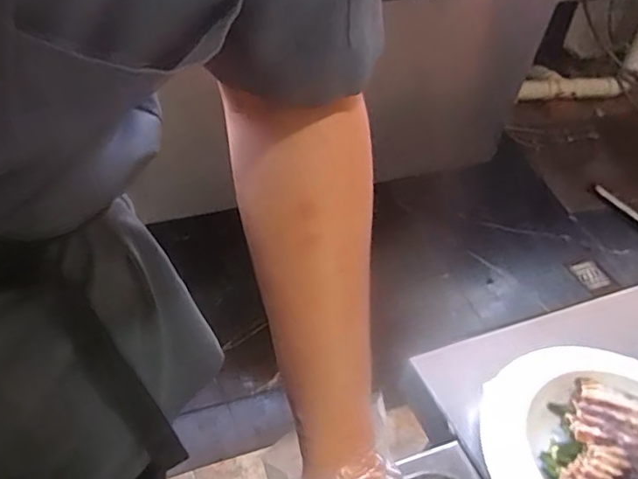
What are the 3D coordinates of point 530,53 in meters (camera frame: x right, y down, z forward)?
(0.630, -0.550, 1.888)

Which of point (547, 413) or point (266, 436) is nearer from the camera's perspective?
point (547, 413)

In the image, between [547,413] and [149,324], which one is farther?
[547,413]

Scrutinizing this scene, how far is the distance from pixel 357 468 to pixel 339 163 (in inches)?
7.28

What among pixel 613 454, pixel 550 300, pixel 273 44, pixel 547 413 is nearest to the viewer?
pixel 273 44

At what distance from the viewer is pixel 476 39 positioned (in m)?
1.964

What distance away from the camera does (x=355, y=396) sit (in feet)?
1.101

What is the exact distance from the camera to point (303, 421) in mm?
342

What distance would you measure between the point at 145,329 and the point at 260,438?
1.056 meters

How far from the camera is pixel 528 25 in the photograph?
1.856m

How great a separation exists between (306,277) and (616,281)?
6.444 feet

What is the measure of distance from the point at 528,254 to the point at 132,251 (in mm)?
1964

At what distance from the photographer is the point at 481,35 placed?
1.945 meters

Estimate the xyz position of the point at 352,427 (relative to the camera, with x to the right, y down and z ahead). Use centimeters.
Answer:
(1.9, 11.1, 32.7)

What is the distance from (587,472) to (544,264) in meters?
1.668

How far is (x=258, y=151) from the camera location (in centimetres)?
37.4

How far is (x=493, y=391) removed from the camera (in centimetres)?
56.4

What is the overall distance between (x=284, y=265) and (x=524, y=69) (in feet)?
5.824

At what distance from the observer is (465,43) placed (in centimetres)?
199.2

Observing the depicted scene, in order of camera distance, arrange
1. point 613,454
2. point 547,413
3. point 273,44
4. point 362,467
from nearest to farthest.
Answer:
point 273,44 → point 362,467 → point 613,454 → point 547,413

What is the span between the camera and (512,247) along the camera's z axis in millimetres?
2146

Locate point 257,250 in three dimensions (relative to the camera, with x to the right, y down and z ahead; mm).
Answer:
(-42, 8, 381)
